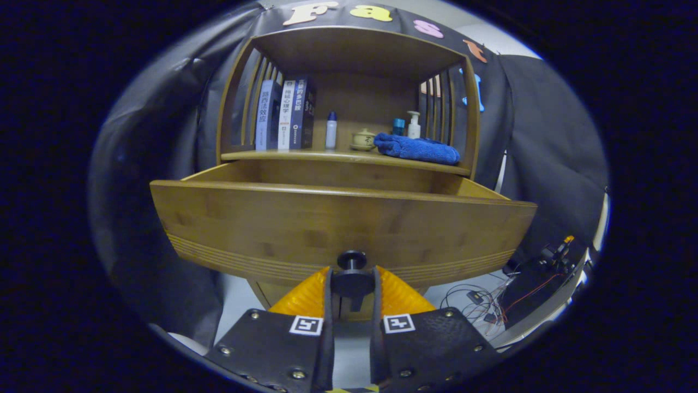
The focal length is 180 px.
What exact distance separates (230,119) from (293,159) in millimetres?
191

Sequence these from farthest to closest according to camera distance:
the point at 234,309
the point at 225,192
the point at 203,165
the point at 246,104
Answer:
the point at 234,309 > the point at 203,165 > the point at 246,104 > the point at 225,192

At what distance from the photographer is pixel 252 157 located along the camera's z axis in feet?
0.950

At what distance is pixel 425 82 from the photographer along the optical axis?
511 mm

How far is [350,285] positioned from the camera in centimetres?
12.2

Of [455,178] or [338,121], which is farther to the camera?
[338,121]

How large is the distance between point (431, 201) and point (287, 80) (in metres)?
0.533

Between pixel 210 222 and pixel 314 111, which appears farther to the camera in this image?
pixel 314 111

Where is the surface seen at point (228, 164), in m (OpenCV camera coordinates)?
(-0.246, -0.090, 0.283)

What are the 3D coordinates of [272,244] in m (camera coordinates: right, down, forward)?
(-0.074, 0.043, 0.150)

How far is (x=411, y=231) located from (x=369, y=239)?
3.9 cm

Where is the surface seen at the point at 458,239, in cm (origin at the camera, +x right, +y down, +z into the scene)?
(11.0, 4.2, 16.0)

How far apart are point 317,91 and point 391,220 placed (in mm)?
637

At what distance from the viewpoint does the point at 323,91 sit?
0.527m

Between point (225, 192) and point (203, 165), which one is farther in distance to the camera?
point (203, 165)

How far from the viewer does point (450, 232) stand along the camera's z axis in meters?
0.156

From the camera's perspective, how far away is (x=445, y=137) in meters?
0.443

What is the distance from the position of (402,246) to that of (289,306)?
0.371 ft

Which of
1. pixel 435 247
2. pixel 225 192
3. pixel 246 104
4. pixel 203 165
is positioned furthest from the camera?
pixel 203 165

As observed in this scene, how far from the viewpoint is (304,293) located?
0.328 ft

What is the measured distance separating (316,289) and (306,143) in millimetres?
511

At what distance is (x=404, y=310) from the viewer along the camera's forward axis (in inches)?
3.20

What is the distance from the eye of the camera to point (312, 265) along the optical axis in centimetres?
15.9
